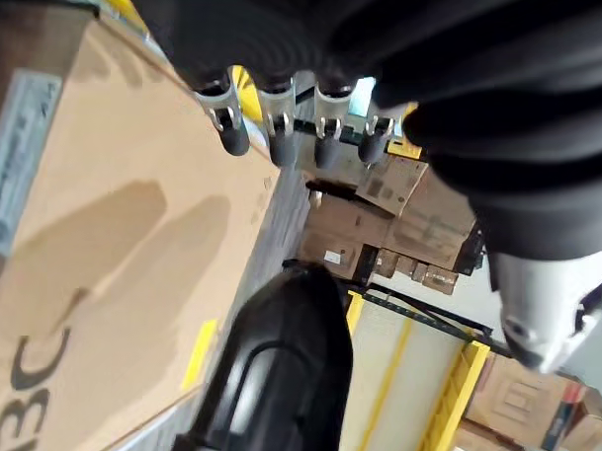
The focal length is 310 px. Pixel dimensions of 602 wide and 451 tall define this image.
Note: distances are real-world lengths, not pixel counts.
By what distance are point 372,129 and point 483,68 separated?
0.096 meters

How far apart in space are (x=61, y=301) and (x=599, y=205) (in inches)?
11.21

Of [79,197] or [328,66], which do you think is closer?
[328,66]

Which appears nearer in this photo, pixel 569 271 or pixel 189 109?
pixel 569 271

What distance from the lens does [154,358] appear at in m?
0.326

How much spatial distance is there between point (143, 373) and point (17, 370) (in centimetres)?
13.5

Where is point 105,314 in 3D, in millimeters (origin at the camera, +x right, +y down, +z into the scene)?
(-156, 72, 248)

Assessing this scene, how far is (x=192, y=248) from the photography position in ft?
1.074

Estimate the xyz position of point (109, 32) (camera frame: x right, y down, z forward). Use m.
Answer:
(-0.114, -0.115, 0.193)

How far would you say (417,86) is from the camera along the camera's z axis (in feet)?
0.270

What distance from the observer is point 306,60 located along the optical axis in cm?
7.8

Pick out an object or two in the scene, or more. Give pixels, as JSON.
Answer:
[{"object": "white printed label", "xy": [11, 160]}, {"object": "yellow label", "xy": [197, 351]}]

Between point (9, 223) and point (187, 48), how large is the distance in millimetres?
175

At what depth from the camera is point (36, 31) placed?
183 mm

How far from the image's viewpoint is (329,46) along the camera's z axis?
7.2 cm

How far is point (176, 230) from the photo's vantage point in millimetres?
297

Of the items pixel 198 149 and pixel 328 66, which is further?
pixel 198 149

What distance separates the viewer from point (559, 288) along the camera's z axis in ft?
0.408
